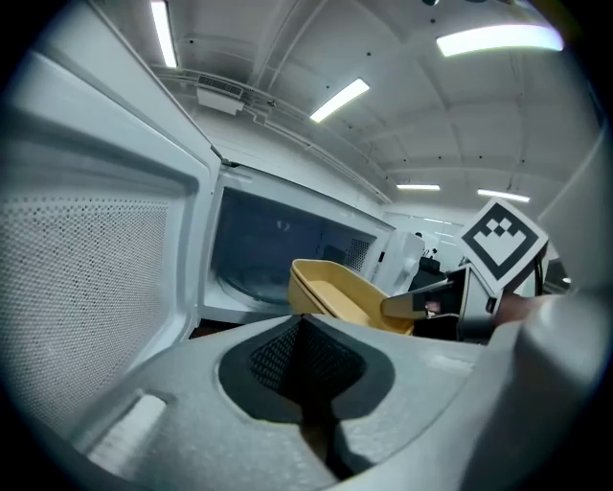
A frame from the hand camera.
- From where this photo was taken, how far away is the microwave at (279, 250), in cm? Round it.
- Estimated at 48 cm.
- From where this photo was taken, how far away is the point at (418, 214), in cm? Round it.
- Estimated at 413 cm.
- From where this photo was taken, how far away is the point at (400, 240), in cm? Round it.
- Estimated at 27 cm.
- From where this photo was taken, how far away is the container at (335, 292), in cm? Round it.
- Estimated at 23 cm.
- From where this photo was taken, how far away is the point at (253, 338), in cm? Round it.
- Estimated at 7 cm.
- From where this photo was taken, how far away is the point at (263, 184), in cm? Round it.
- Estimated at 18 cm.
